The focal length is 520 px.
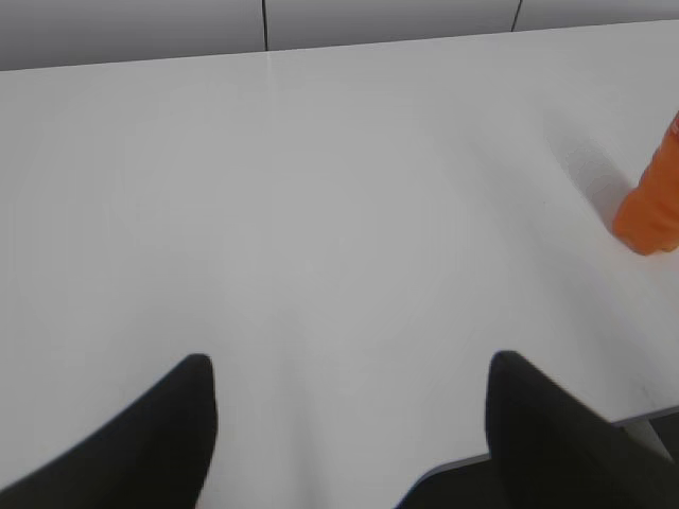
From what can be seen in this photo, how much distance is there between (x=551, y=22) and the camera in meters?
0.784

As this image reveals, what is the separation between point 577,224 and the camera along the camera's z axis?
0.479m

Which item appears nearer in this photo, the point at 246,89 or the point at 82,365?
the point at 82,365

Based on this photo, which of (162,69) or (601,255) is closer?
(601,255)

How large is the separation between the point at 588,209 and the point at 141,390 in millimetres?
413

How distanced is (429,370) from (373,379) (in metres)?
0.040

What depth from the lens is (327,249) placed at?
17.57 inches

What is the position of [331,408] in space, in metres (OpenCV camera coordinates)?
(-0.005, 0.115, 0.351)

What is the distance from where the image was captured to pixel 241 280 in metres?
0.420

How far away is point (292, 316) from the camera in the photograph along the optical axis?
15.71 inches

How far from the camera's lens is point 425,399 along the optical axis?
1.176ft

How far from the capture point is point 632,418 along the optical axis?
13.99 inches

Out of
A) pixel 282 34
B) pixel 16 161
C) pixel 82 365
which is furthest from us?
pixel 282 34

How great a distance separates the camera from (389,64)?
2.164 feet

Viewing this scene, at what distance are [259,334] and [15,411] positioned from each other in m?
0.163

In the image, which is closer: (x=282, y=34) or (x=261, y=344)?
(x=261, y=344)

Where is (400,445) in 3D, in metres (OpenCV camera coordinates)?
(0.039, 0.134, 0.336)

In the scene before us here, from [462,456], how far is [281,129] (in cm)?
36.8

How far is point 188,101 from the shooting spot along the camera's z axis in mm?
589

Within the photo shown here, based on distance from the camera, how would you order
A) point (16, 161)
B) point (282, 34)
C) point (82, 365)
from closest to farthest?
point (82, 365)
point (16, 161)
point (282, 34)

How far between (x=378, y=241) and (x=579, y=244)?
0.583 feet

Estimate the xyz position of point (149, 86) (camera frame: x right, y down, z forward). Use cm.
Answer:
(-22.0, -17.5, 60.8)

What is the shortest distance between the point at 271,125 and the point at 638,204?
0.360m
